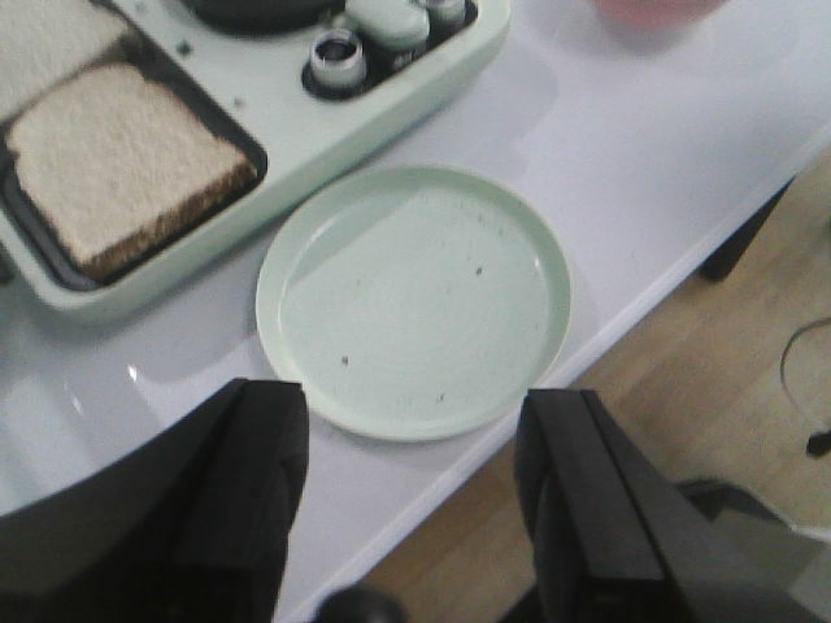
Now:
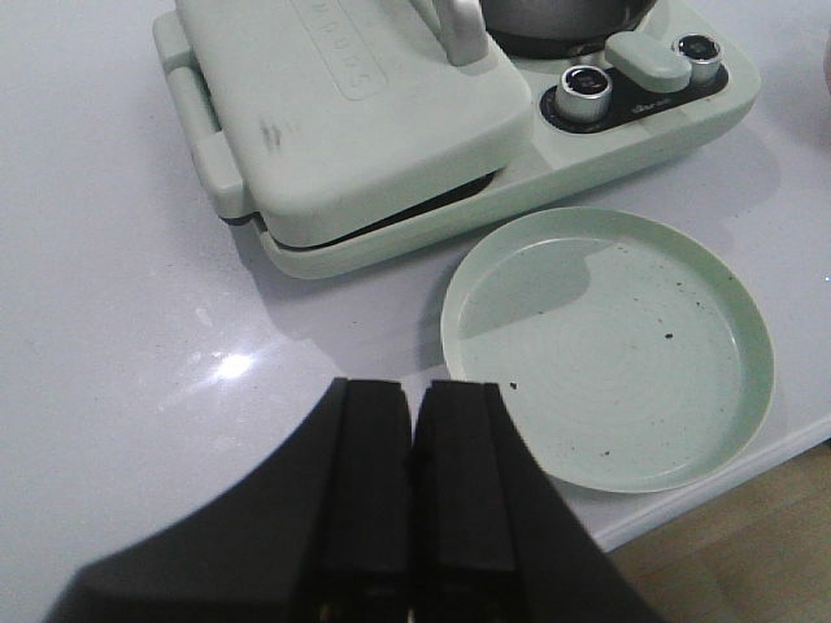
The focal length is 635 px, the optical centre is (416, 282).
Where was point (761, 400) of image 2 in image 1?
[564, 309]
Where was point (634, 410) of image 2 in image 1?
[459, 351]
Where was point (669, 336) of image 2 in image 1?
[479, 271]
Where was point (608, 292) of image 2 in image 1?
[417, 245]
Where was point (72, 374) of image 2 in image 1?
out of view
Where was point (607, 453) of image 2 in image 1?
[442, 398]
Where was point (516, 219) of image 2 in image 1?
[312, 199]
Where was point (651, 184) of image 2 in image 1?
[440, 126]
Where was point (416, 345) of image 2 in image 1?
[245, 351]
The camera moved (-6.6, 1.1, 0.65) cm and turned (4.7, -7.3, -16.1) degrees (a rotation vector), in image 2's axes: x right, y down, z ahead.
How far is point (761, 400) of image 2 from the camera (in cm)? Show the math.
In image 1: (564, 309)
Lens distortion: small
Without the rotation = (564, 309) rotated by (-4.7, 7.3, 16.1) degrees = (632, 417)
Shift in x = 632 - 761 = -129 px
Pixels from centre = 632 - 416 = 216 px
Depth = (focal length * move right - pixels from centre * move ahead) / shift = (635 * (-6.6) - 216 * 0.65) / (-129) = (-4191 - 140.4) / (-129) = -4331.4 / (-129) = 33.6 cm
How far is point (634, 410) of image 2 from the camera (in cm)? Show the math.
In image 1: (459, 351)
Lens distortion: small
Without the rotation = (459, 351) rotated by (-4.7, 7.3, 16.1) degrees = (512, 426)
Shift in x = 512 - 634 = -122 px
Pixels from centre = 512 - 416 = 96 px
Depth = (focal length * move right - pixels from centre * move ahead) / shift = (635 * (-6.6) - 96 * 0.65) / (-122) = (-4191 - 62.4) / (-122) = -4253.4 / (-122) = 34.9 cm
